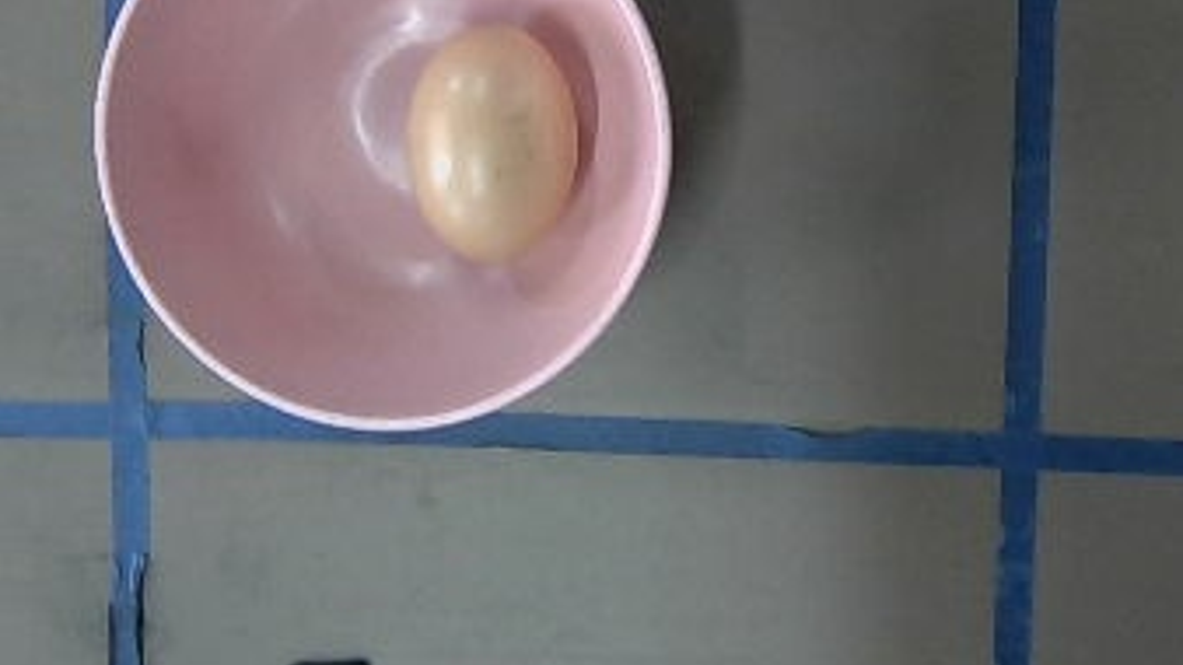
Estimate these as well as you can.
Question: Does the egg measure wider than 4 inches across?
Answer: Nope

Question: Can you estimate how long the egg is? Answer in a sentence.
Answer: The true length of the egg, not its pixel size, is 2.3 inches.

